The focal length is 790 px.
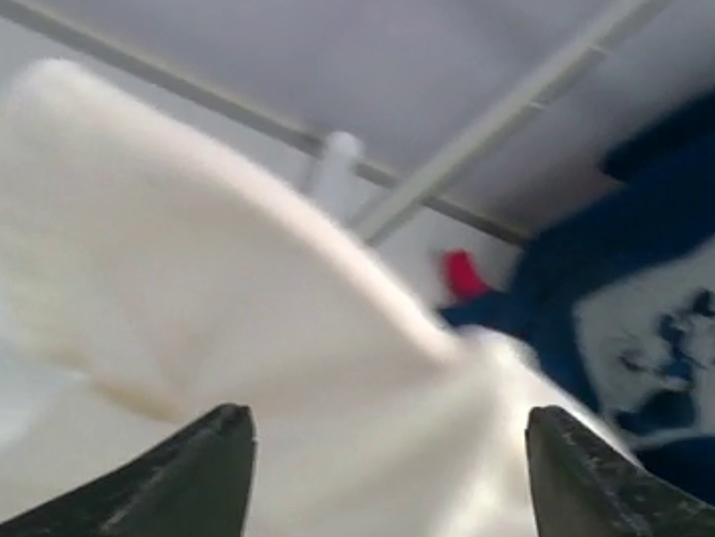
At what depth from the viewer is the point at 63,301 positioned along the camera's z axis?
270 mm

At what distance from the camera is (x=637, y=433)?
0.64 m

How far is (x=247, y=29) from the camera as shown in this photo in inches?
25.60

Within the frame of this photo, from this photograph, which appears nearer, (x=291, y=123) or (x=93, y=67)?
(x=93, y=67)

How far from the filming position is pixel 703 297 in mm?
640

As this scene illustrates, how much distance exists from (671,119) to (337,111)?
1.031 feet

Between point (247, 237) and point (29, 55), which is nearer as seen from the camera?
point (247, 237)

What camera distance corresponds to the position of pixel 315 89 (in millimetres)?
705

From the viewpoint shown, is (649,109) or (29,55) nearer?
(29,55)

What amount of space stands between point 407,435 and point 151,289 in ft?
0.32

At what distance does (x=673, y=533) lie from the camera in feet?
0.26

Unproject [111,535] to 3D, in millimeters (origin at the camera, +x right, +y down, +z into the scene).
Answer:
(-26, 29, 84)

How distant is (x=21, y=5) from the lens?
2.001 feet

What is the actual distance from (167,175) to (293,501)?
0.318 feet

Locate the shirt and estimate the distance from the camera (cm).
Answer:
(275, 345), 23.0 cm

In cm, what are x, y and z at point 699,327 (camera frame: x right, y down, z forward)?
(28.6, 4.9, 63.3)

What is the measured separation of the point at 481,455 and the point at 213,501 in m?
0.09

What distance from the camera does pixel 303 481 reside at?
217 mm
